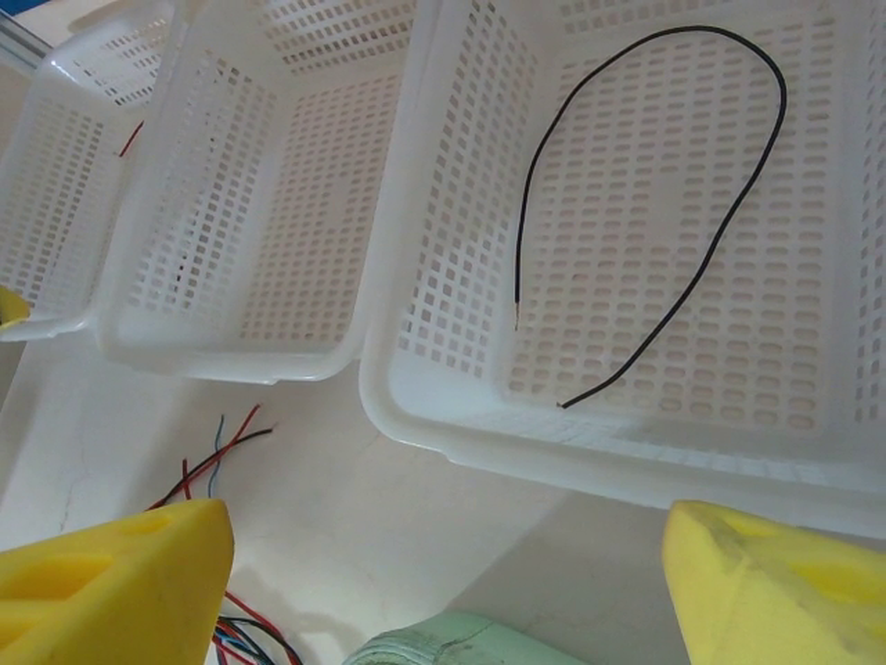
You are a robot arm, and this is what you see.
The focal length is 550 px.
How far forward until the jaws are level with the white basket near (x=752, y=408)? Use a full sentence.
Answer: The fingertips would draw even with the white basket near (x=752, y=408) after a forward move of 6.9 in.
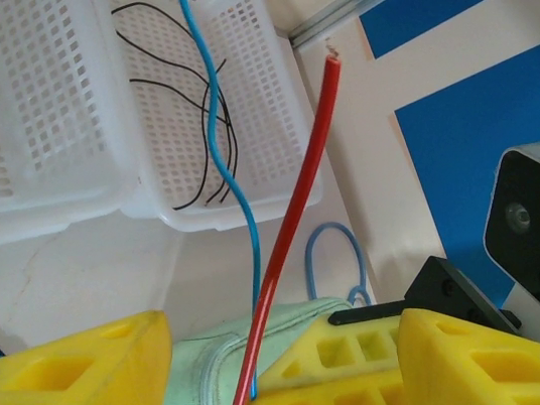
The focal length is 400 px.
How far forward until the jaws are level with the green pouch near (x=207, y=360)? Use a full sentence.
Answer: The fingertips would draw even with the green pouch near (x=207, y=360) after a forward move of 6.0 in.
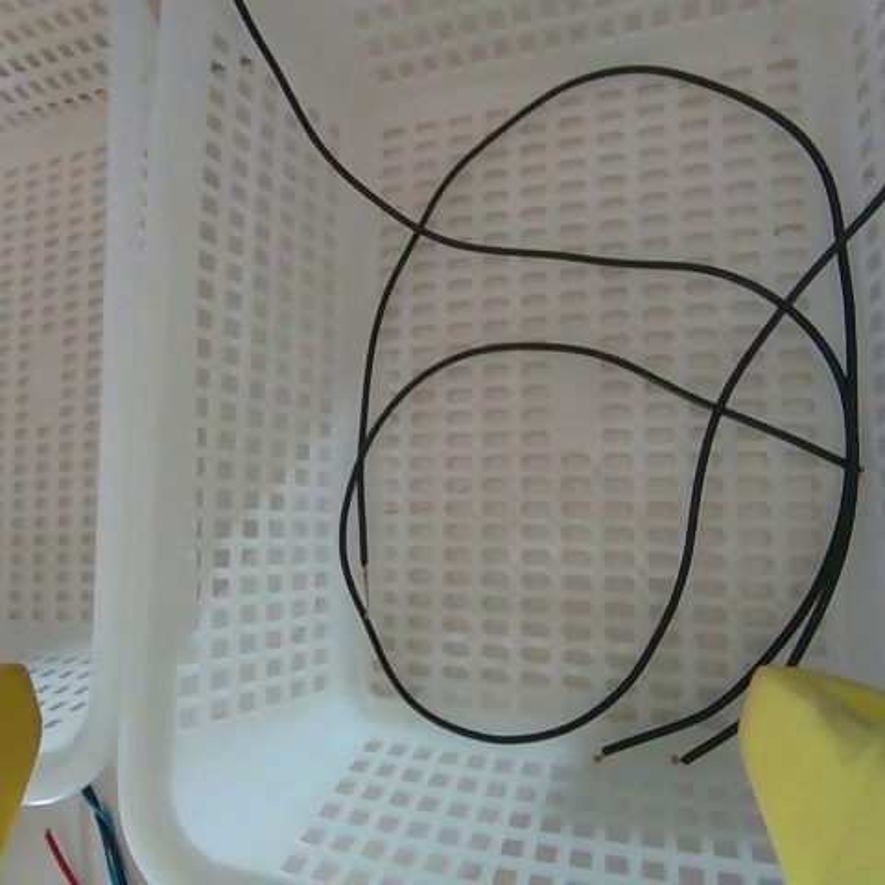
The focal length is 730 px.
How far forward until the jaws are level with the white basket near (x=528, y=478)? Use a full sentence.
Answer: The fingertips would draw even with the white basket near (x=528, y=478) after a forward move of 7.3 in.
